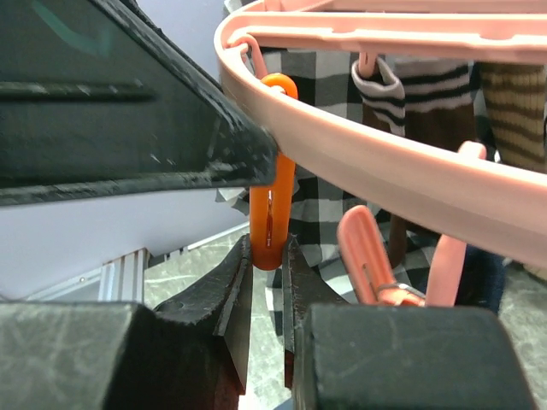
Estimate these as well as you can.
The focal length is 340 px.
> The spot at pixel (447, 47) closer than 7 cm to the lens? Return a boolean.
False
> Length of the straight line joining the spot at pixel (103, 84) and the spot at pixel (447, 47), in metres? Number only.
0.13
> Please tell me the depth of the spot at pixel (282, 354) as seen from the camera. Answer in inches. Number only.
19
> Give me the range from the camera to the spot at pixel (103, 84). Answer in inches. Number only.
3
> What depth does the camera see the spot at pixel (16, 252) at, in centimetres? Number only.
62
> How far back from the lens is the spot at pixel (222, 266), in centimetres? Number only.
11
